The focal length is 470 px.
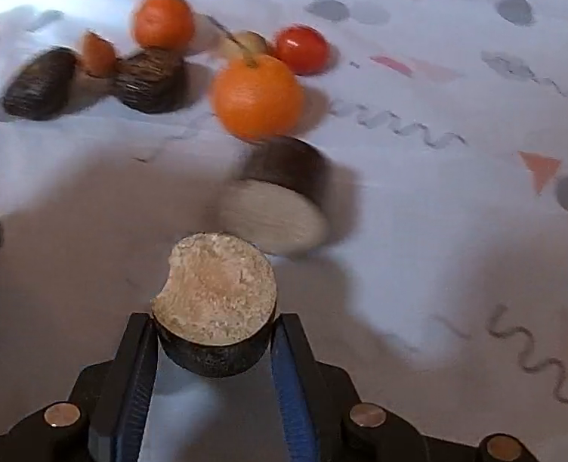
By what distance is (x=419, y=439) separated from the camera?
0.248ft

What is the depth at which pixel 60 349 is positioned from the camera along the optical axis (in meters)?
0.139

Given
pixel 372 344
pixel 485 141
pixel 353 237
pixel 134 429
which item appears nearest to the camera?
pixel 134 429

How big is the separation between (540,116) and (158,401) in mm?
223

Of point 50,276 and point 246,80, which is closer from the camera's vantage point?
point 50,276

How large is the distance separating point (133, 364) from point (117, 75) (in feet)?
0.539

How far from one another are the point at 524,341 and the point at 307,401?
9.6cm

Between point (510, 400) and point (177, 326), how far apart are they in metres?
0.105

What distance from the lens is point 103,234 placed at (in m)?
0.171

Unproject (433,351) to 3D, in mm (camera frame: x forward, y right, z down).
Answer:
(141, 49, 38)

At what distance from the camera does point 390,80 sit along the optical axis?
236mm

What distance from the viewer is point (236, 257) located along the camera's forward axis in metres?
0.123

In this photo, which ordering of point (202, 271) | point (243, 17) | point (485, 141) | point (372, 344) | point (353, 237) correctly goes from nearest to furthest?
point (202, 271)
point (372, 344)
point (353, 237)
point (485, 141)
point (243, 17)

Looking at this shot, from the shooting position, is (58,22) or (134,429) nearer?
(134,429)

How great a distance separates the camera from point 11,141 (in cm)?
20.9

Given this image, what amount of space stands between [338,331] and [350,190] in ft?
0.204

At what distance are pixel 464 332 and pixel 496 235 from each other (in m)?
0.045

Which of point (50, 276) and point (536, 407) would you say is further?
point (50, 276)

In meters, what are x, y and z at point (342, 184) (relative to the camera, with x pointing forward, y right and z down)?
(0.187, 0.024, -0.018)

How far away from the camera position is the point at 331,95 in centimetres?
22.7

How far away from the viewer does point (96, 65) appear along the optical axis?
215 millimetres

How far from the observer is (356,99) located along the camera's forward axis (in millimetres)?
225

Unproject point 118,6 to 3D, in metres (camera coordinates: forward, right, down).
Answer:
(0.299, -0.118, -0.166)
